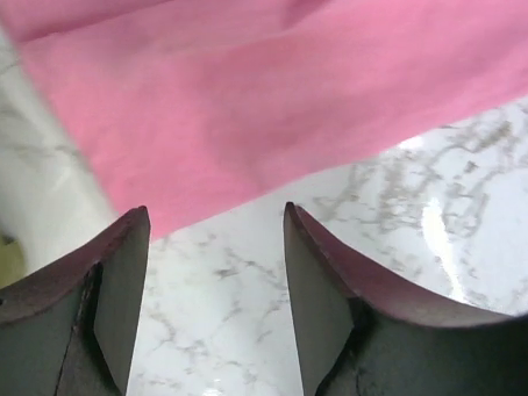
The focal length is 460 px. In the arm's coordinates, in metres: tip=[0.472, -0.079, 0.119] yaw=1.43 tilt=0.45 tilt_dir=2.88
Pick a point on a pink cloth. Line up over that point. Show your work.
Pink cloth: pixel (230, 36)
Where the gripper would land: (203, 106)
Gap right in the picture ≈ 0.015 m
Gap up in the picture ≈ 0.037 m
Picture right, in the arm's axes = (cos(yaw), sin(yaw)) = (cos(1.43), sin(1.43)) = (0.140, 0.990)
Picture up, in the arm's axes = (-sin(yaw), cos(yaw)) = (-0.990, 0.140)
Move = gap right × picture right + gap up × picture up = 0.015 × (0.140, 0.990) + 0.037 × (-0.990, 0.140) = (-0.035, 0.020) m
Goal = tip + move = (0.472, -0.079) + (-0.035, 0.020) = (0.437, -0.059) m
Length of the move = √((-0.035)² + 0.020²) = 0.040 m
Lined up before the move (within 0.02 m)? 0.040 ≥ 0.02, so no
